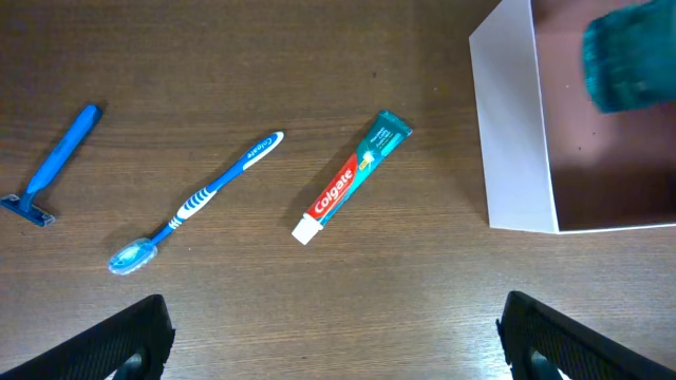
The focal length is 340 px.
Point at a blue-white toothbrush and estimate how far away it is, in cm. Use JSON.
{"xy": [137, 253], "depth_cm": 28.8}
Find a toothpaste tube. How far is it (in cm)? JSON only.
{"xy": [391, 131], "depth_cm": 31.8}
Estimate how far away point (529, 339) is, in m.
0.082
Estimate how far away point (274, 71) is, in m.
0.324
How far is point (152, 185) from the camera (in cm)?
30.9
